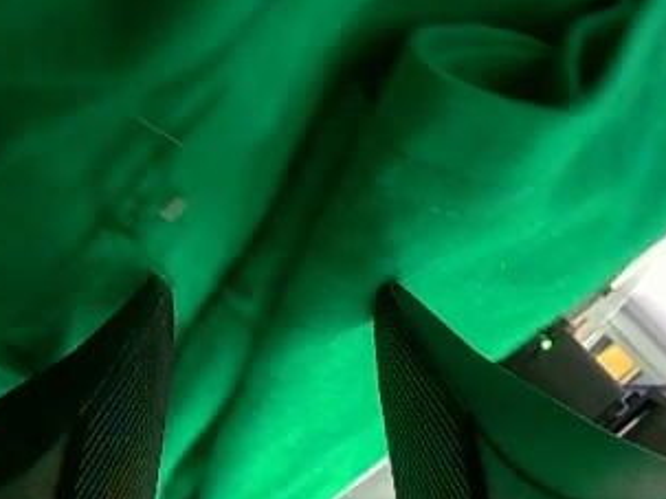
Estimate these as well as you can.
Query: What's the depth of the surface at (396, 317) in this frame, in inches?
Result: Somewhere near 4.9 inches.
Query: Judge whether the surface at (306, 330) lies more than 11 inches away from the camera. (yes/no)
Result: no
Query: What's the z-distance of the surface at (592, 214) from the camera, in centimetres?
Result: Roughly 16.9 centimetres.
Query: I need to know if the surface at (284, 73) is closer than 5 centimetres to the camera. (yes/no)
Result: no
